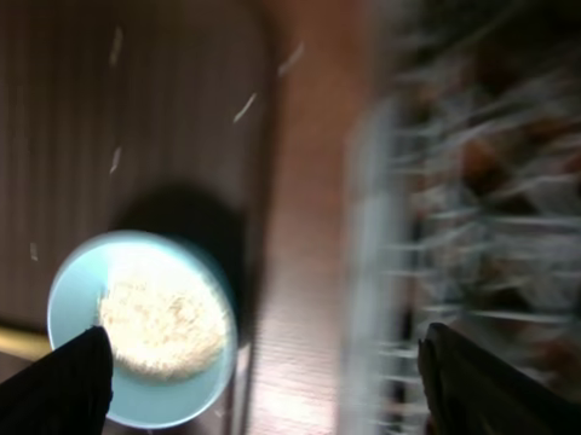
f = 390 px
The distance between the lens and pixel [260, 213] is 26.1 cm.
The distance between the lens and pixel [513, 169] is 23.0 cm.
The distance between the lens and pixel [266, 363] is 27.6 cm.
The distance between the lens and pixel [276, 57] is 24.7 cm.
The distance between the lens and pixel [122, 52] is 25.8 cm.
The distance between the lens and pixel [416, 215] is 24.1 cm.
